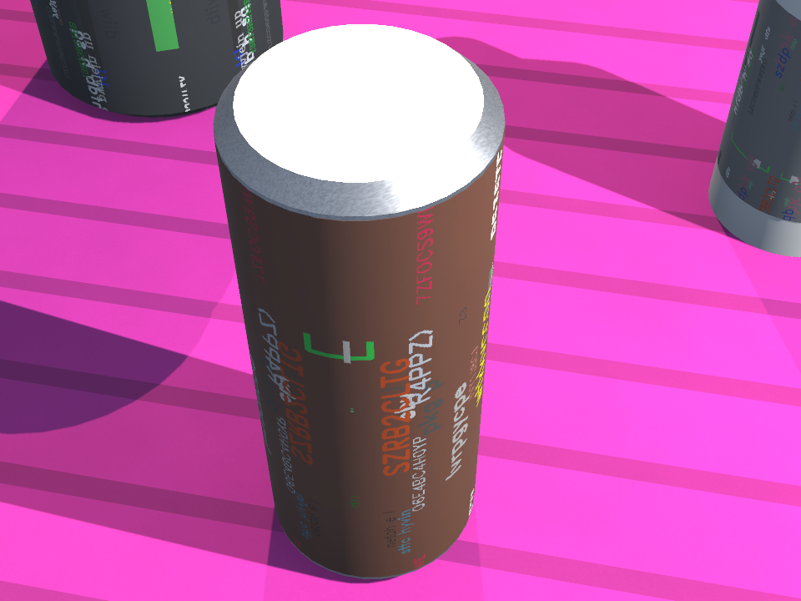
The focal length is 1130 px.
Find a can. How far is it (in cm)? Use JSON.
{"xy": [365, 284], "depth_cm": 20.1}
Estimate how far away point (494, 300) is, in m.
0.35
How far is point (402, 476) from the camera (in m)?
0.25
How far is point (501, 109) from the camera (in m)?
0.21
